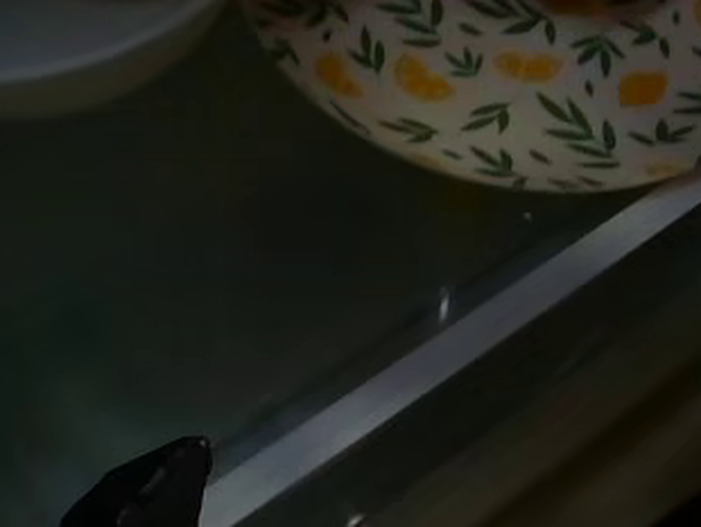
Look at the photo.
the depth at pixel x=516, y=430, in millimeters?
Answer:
About 443 millimeters
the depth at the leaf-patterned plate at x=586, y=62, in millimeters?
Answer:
About 286 millimeters
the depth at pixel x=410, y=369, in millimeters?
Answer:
About 239 millimeters
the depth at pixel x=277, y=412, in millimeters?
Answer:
About 238 millimeters
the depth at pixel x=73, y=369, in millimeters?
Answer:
About 239 millimeters
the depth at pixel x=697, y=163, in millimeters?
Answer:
About 272 millimeters
